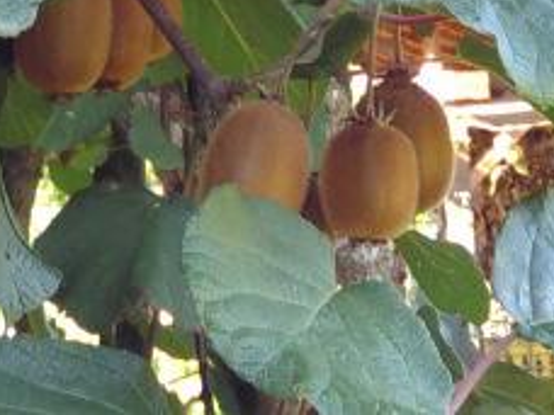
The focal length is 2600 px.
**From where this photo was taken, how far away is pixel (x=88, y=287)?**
4.5 feet.

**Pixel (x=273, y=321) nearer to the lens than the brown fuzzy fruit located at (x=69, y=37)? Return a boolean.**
True

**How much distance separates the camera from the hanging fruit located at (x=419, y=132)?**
4.2 feet.

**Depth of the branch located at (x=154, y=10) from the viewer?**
4.2 feet.

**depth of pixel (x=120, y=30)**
4.3 feet.

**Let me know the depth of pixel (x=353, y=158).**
4.0 feet.

